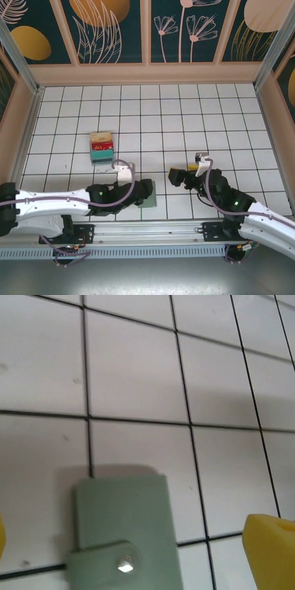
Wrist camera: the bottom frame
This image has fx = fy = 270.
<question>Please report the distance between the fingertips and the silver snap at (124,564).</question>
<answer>9 centimetres</answer>
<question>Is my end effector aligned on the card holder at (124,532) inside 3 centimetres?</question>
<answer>no</answer>
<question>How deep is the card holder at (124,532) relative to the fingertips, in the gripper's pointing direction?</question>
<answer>5 centimetres</answer>
